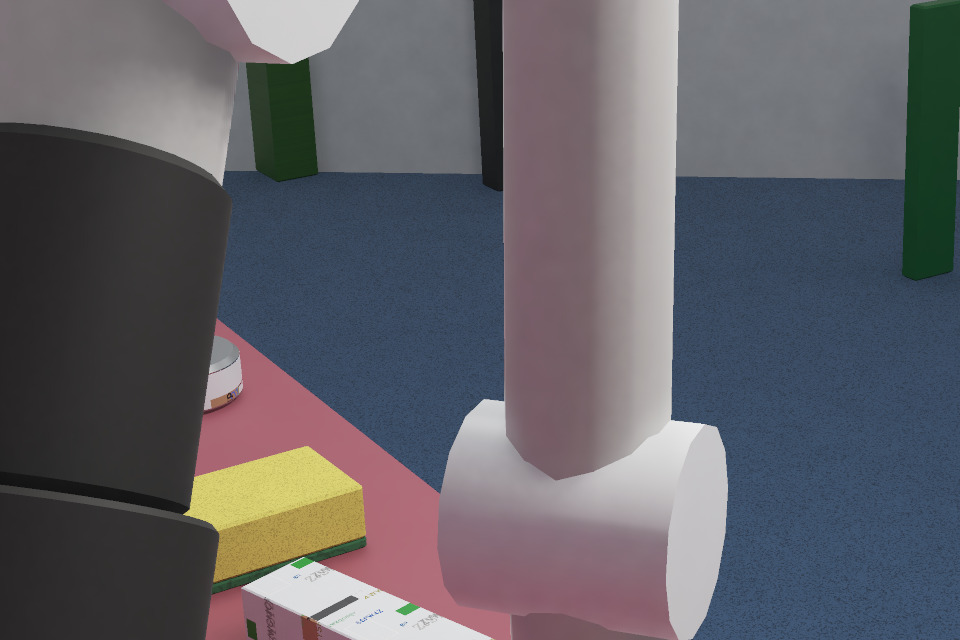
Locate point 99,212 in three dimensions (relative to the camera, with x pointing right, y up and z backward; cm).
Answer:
(-7.7, 2.2, -37.0)

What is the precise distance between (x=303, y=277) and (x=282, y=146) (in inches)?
27.50

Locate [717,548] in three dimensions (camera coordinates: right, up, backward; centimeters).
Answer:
(9.3, -8.9, -71.7)

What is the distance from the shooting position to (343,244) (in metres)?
3.66

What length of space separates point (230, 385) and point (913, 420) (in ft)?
5.36

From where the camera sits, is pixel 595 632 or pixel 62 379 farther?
pixel 595 632

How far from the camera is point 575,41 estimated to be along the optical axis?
631mm

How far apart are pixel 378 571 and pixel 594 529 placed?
41.8cm

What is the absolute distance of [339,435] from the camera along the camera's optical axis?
1249 mm

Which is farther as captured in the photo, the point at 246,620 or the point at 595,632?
the point at 246,620

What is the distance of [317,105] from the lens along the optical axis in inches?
162.71

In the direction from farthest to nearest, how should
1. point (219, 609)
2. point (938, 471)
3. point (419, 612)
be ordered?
point (938, 471) → point (219, 609) → point (419, 612)

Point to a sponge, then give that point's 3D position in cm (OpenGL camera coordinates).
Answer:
(278,514), at (-11.5, -11.1, -105.2)

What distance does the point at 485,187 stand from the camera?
13.118ft

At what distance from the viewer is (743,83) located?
3.90 meters

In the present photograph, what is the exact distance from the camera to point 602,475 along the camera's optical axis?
666mm

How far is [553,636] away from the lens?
0.69m

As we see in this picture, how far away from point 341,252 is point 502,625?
2.65m
